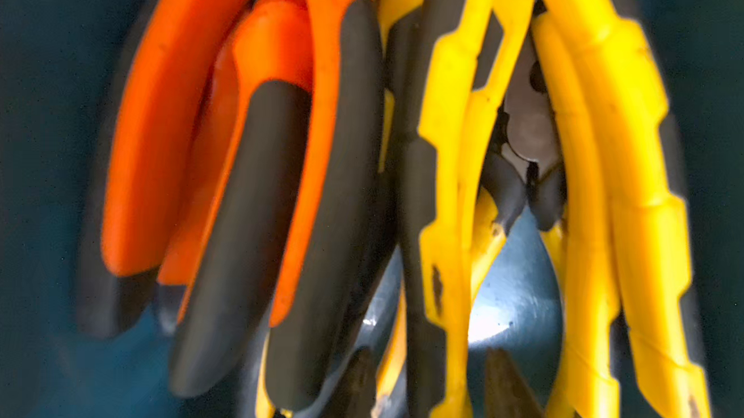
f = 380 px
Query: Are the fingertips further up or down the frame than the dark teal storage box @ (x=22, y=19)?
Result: The fingertips are further down in the frame.
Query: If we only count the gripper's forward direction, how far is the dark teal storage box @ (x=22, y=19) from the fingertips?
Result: 1.4 cm in the pointing direction.
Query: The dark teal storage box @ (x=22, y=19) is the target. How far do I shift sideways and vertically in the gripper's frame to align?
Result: The gripper should go 7.8 cm to the left and 7.7 cm up.
